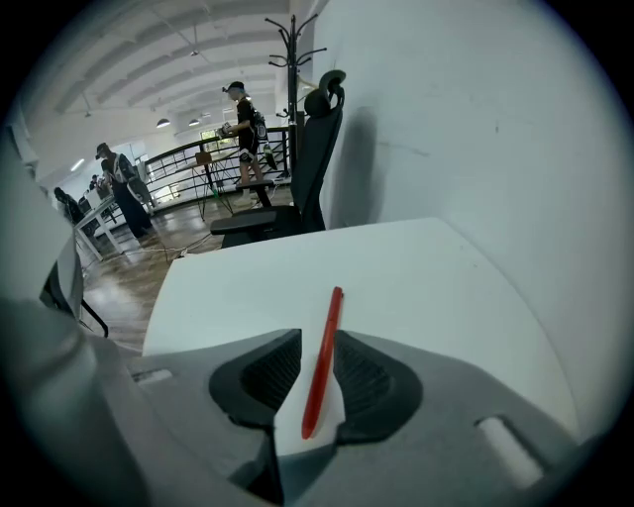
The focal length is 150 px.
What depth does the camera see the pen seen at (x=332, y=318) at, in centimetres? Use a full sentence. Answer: From where the picture was taken, the pen seen at (x=332, y=318) is about 14.9 cm away.
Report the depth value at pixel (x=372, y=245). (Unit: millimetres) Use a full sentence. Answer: The z-distance from the camera to pixel (x=372, y=245) is 254 mm.
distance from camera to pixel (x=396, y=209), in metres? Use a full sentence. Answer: Pixel (x=396, y=209) has a depth from the camera of 0.504 m.
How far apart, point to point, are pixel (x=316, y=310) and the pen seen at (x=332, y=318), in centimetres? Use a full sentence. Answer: The pen seen at (x=332, y=318) lies at a distance from pixel (x=316, y=310) of about 2.4 cm.
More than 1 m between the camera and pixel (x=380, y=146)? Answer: no
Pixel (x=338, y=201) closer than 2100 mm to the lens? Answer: yes
